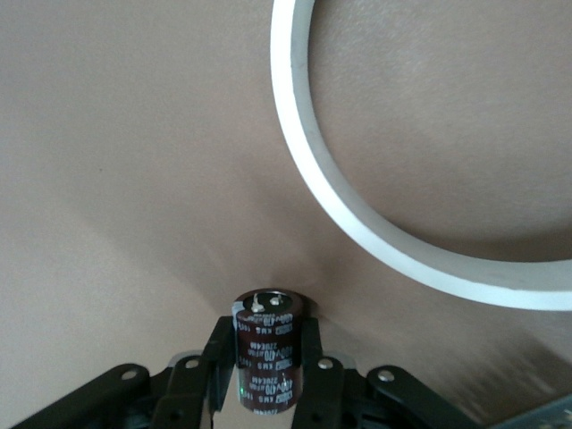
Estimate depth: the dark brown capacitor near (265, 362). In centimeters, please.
14.3 cm

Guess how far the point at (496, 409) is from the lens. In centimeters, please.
14.7 cm

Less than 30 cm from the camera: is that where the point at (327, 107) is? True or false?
true

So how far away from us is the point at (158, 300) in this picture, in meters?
0.187 m

